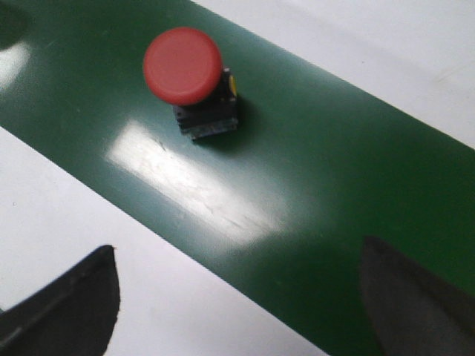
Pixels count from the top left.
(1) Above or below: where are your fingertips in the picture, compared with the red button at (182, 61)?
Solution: In the picture, the fingertips are below the red button at (182, 61).
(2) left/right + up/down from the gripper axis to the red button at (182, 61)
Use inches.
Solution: It's 1.1 in left and 2.3 in up in the gripper's frame.
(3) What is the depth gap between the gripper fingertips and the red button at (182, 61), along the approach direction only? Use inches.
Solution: 3.0 in in the pointing direction.
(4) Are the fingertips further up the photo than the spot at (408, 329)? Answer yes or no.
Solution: Yes.
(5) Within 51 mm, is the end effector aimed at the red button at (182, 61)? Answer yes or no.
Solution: no
